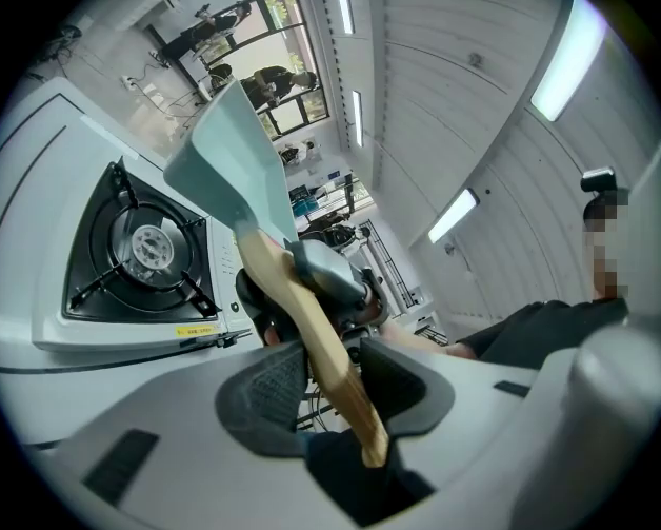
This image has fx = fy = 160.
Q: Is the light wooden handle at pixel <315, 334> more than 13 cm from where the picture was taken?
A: No.
